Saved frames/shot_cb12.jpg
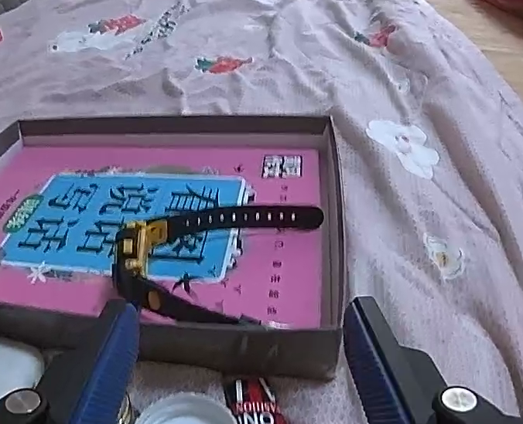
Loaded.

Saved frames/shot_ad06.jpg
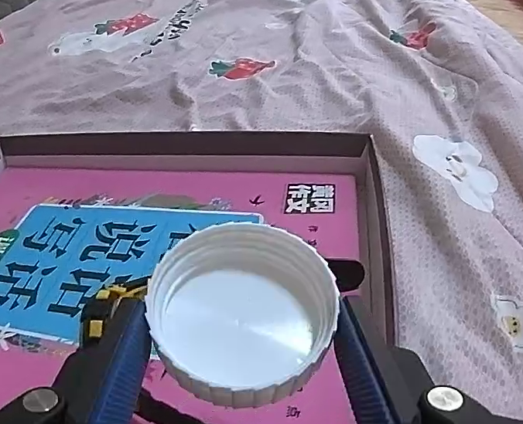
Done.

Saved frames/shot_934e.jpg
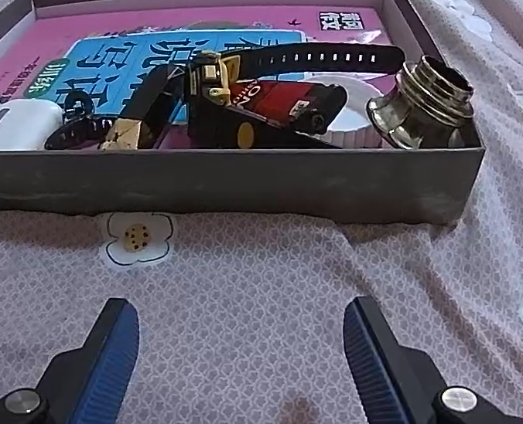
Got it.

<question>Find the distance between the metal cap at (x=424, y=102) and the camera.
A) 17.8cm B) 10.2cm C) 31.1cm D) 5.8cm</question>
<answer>A</answer>
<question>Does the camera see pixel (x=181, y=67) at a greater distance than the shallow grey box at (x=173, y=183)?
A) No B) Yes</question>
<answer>B</answer>
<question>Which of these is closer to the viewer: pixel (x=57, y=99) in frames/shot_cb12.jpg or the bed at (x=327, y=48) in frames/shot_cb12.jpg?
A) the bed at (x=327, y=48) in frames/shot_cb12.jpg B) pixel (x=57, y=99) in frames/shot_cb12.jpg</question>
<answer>B</answer>
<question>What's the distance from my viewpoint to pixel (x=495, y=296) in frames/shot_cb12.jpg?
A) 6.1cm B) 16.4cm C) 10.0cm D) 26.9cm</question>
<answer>D</answer>
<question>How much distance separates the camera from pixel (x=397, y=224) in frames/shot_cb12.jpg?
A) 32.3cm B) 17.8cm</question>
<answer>A</answer>
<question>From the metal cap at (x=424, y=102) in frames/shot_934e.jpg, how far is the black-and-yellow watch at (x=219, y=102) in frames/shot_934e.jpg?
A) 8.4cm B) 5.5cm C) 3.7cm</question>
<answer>A</answer>
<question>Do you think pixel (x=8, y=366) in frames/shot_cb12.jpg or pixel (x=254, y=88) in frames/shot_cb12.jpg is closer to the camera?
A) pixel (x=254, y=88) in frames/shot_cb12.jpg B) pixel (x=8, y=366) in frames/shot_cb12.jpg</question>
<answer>B</answer>
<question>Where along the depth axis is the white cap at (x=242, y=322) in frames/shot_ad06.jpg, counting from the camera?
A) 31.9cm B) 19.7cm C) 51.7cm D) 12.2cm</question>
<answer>D</answer>
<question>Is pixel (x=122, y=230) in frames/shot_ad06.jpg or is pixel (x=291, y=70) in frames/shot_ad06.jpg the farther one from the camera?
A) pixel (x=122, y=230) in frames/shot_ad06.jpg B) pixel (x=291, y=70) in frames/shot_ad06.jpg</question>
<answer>B</answer>
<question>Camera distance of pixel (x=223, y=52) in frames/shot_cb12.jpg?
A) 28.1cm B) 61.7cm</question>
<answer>B</answer>
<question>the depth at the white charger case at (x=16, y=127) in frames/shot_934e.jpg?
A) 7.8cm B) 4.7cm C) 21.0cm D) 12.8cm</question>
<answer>C</answer>
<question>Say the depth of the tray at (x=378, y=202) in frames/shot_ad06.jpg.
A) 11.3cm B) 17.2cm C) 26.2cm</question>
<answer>C</answer>
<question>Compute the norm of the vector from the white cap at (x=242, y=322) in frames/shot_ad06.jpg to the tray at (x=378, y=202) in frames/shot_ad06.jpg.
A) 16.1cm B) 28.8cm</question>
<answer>A</answer>
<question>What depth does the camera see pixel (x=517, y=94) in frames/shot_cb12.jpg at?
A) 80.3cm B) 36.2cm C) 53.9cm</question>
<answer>C</answer>
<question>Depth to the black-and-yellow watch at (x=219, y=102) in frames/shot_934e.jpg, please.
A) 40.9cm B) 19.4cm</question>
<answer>B</answer>
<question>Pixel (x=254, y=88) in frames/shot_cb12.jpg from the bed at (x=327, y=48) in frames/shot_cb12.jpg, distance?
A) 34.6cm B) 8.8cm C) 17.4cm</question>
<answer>C</answer>
